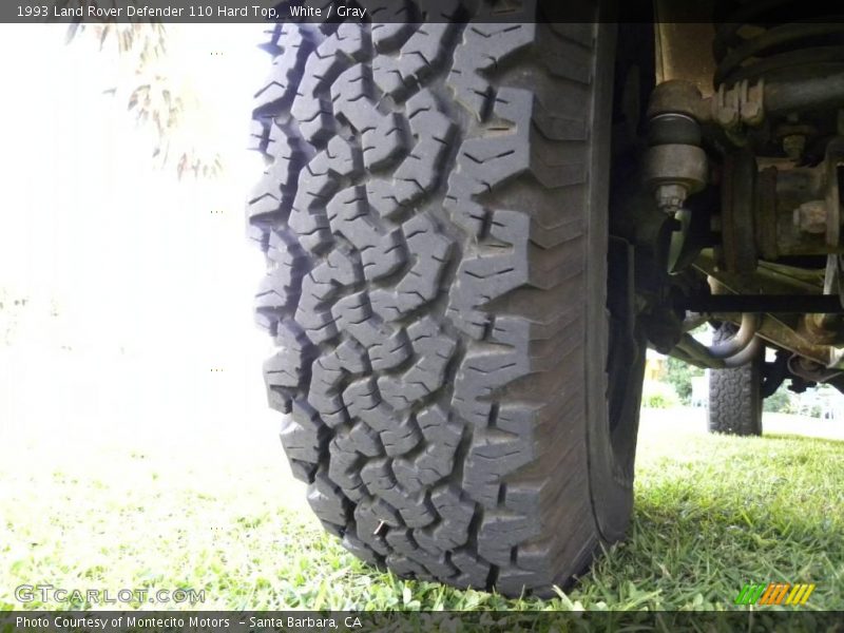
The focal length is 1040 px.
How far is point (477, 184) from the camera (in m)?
0.876
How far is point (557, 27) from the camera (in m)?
0.888
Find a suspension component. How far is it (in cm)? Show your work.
Pixel: (674, 159)
Endpoints: (674, 112), (674, 213)
Span in pixels = 213 − 112 = 101 px
Real span ≈ 9.6 cm
Distance from the camera = focal length × real span ÷ span in pixels = 1040 × 9.6 ÷ 101 = 98.9 cm
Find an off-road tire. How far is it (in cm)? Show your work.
Pixel: (446, 291)
Endpoints: (408, 4), (484, 587)
Span in pixels = √((484 − 408)² + (587 − 4)²) = 588 px
Real span ≈ 51.8 cm
Distance from the camera = focal length × real span ÷ span in pixels = 1040 × 51.8 ÷ 588 = 91.6 cm
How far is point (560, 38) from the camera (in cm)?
88.8
